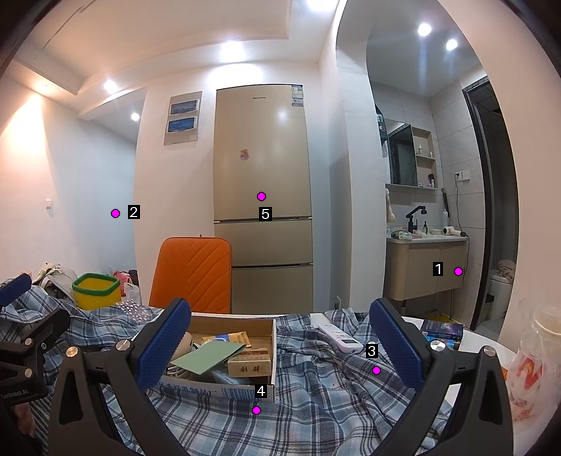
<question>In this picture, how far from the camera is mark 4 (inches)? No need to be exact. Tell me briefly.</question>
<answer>Looks like 8 in.</answer>
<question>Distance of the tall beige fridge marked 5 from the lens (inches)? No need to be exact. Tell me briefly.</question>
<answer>It's 44 in away.</answer>
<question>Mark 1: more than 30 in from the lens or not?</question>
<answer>Yep.</answer>
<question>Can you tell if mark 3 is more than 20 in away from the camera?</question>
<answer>Nope.</answer>
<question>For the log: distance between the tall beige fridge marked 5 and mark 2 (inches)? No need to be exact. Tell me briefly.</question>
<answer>Estimated: 112 in.</answer>
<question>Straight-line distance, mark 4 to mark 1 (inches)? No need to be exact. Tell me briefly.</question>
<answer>Estimated: 71 in.</answer>
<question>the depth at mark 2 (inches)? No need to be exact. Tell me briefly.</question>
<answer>Roughly 102 in.</answer>
